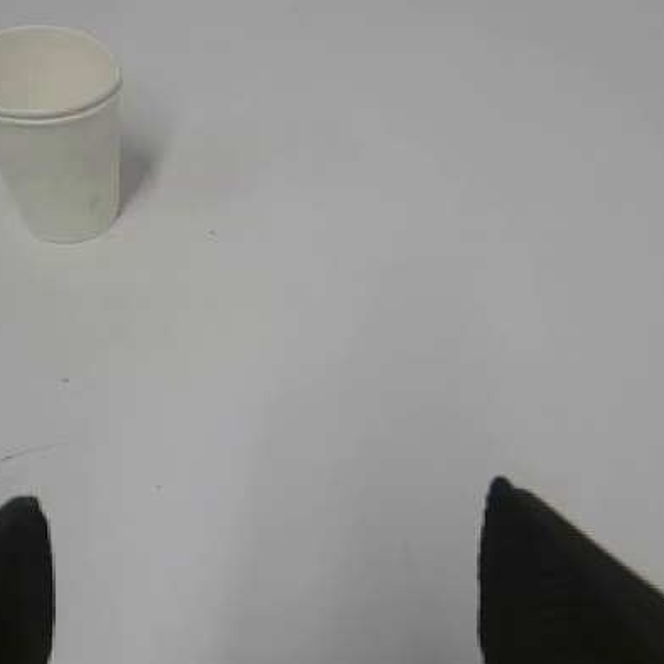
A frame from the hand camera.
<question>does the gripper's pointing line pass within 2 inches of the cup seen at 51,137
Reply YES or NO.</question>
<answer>NO</answer>
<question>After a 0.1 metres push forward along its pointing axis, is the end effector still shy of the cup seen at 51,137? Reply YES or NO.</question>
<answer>YES</answer>
